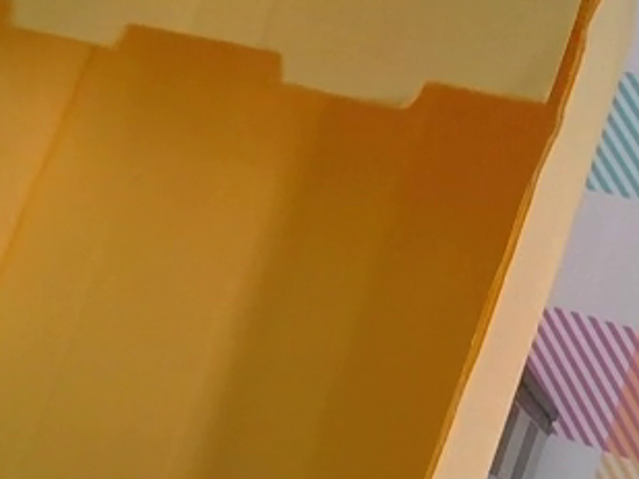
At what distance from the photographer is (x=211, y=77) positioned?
15.7 cm

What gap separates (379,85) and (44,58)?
2.87 inches

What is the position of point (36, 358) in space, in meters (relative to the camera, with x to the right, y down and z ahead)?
(-0.053, 0.023, 0.155)

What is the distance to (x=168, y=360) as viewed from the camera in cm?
15.2

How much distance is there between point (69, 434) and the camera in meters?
0.15

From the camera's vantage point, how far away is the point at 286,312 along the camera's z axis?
0.15 meters

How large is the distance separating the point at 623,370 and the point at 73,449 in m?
0.47

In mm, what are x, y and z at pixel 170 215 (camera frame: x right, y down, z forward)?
(-28, -4, 156)

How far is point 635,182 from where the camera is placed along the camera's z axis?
0.57 metres

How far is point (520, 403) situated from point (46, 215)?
1.076 feet

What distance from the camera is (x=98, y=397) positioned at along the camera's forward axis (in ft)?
0.50

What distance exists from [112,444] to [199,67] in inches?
2.84

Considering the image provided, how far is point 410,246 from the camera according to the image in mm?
147

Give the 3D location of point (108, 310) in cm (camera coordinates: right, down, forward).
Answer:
(-4.0, 1.4, 15.5)

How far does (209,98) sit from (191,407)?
0.06m

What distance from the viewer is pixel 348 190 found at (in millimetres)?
151

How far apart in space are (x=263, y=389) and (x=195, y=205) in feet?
0.12

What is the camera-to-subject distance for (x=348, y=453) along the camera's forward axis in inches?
5.54
